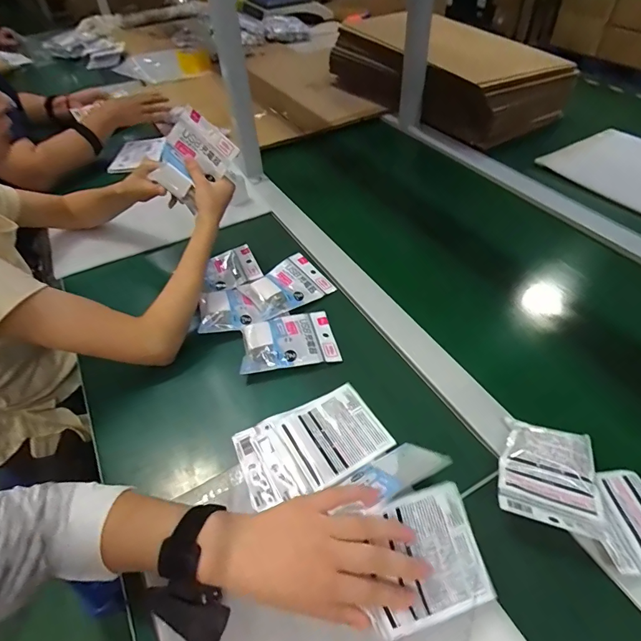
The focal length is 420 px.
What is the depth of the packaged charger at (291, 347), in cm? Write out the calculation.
Edges: (240, 371), (342, 357)
True size ≈ 14.5 cm
Size in pixels = √((342 − 240)² + (371 − 357)²) = 103 px
Distance = focal length × true size ÷ size in pixels = 420 × 14.5 ÷ 103 = 59.1 cm
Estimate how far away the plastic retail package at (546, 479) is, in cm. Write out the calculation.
Edges: (507, 418), (599, 538)
True size ≈ 15.7 cm
Size in pixels = √((599 − 507)² + (538 − 418)²) = 151 px
Distance = focal length × true size ÷ size in pixels = 420 × 15.7 ÷ 151 = 43.7 cm
